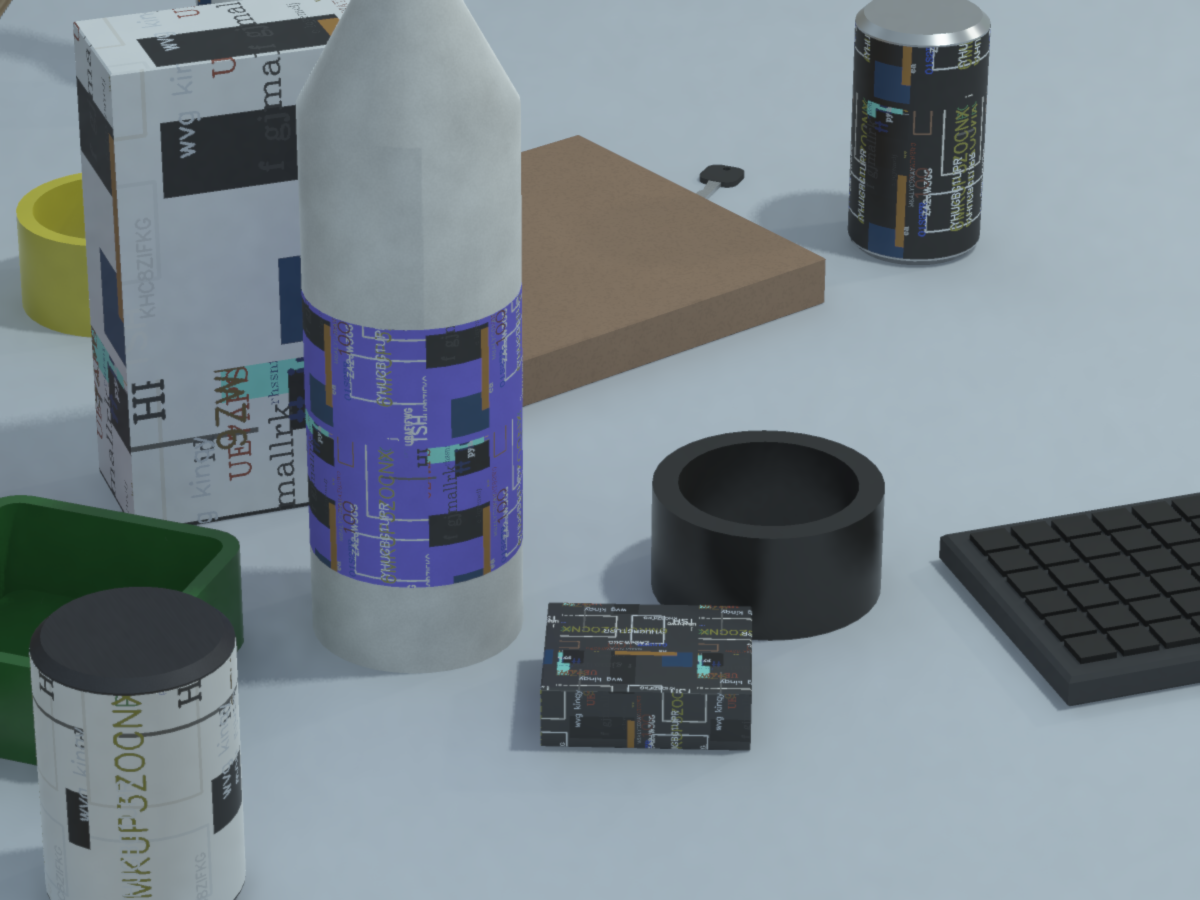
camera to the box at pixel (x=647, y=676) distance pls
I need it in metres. about 1.60 m
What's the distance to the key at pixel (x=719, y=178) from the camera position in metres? about 2.10 m
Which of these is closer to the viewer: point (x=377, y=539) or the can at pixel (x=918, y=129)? point (x=377, y=539)
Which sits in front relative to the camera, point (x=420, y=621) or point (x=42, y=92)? point (x=420, y=621)
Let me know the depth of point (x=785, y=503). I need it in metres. about 1.74 m
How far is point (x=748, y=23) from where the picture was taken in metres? about 2.30 m
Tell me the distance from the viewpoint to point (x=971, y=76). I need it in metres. about 1.97 m
